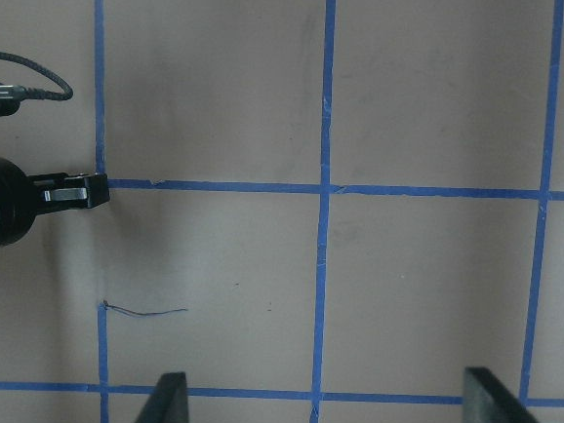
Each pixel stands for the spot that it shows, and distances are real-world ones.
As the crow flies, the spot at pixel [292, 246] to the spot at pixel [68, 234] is 25.1 cm.
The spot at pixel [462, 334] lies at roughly 51.0 cm from the camera.
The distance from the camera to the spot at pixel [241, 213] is 50.3 cm.
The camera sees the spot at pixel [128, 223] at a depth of 50.7 cm.
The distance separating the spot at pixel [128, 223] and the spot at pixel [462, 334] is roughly 39.7 cm.
